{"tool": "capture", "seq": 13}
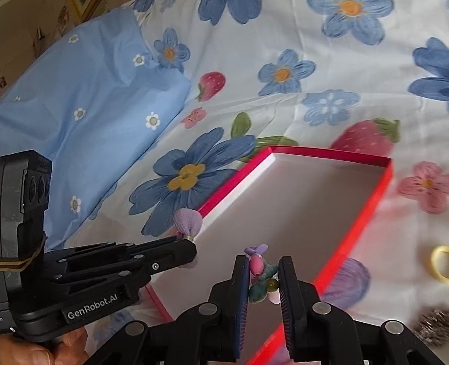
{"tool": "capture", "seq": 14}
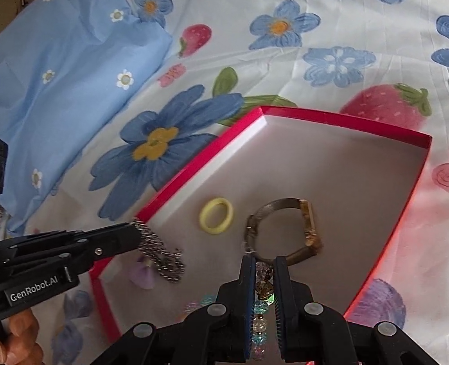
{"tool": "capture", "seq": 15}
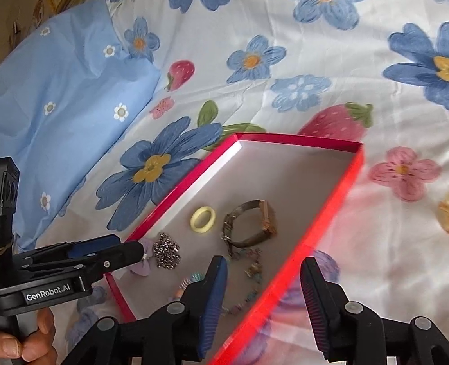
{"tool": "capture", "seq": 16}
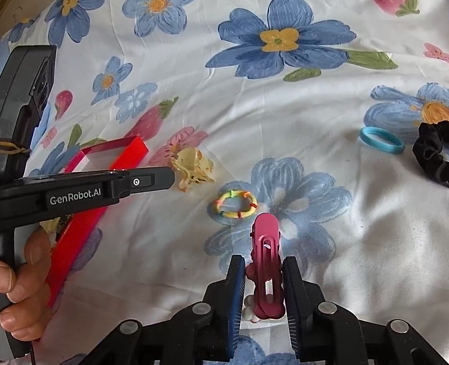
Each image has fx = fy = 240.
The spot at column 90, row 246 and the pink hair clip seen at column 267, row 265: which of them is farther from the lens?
the spot at column 90, row 246
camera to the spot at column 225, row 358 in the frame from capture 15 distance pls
roughly 5.4 inches
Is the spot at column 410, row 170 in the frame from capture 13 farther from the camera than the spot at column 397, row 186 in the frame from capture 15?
yes
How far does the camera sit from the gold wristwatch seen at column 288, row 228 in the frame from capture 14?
roughly 7.1 inches
